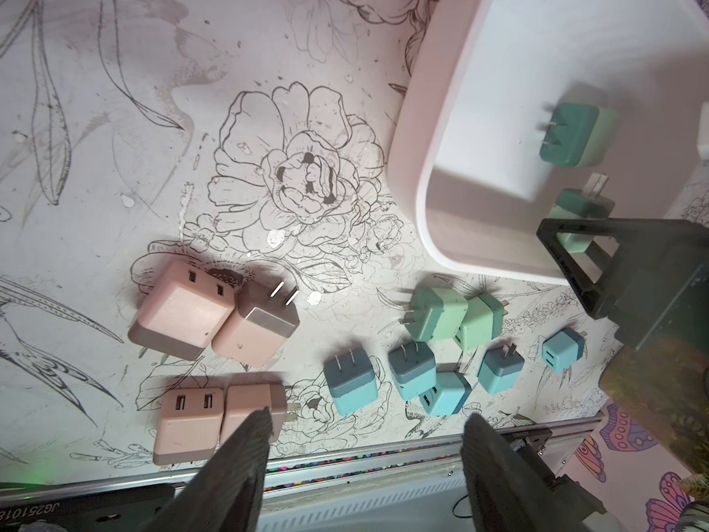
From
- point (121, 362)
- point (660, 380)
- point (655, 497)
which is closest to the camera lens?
point (121, 362)

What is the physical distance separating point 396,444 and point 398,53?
393 mm

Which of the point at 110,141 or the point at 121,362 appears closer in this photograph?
the point at 110,141

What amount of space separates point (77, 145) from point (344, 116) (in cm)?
13.4

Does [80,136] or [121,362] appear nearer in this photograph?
[80,136]

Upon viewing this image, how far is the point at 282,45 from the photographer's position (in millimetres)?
156

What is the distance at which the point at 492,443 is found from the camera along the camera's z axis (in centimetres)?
8.3

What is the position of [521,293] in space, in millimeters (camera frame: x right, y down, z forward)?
(190, 29, 330)

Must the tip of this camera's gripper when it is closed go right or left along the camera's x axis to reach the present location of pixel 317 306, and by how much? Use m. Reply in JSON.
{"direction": "left", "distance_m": 0.034}

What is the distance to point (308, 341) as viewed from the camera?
254 mm

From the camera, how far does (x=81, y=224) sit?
0.164 metres

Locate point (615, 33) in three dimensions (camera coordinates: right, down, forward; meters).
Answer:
(0.195, -0.162, 0.211)

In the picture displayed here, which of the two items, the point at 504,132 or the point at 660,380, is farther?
the point at 660,380

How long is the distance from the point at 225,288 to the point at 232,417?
9.7cm

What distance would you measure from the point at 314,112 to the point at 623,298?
218 mm

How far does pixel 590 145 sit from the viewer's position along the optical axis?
22.0 centimetres

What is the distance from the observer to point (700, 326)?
16.0 cm

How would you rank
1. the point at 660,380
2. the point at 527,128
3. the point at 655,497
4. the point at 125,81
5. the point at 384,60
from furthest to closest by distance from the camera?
the point at 655,497 → the point at 660,380 → the point at 527,128 → the point at 384,60 → the point at 125,81

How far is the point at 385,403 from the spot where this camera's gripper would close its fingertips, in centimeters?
25.7

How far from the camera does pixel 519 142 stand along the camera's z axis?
23.0cm

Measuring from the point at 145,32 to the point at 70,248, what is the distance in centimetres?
11.1

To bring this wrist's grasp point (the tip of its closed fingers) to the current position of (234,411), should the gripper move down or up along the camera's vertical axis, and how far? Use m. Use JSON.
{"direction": "down", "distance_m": 0.052}

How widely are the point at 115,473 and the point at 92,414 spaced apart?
0.065 m

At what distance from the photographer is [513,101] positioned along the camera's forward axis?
21.3cm

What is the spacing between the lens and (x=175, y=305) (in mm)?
174

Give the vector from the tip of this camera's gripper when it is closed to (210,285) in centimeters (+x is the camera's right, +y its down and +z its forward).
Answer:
(-9.3, -3.8, 9.3)

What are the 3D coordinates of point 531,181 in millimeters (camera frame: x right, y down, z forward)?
(156, -70, 254)
